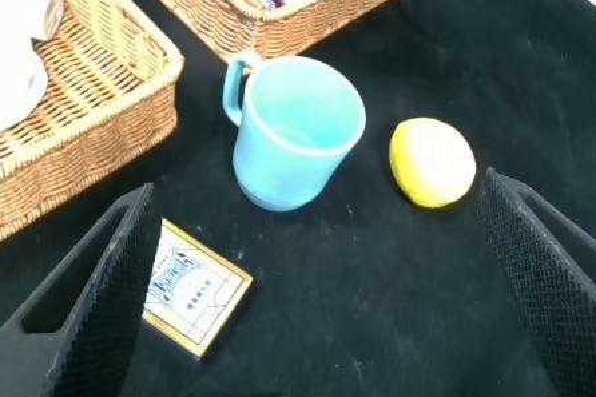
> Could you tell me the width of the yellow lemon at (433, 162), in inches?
around 2.7 in
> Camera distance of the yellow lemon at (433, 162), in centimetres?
around 34.5 cm
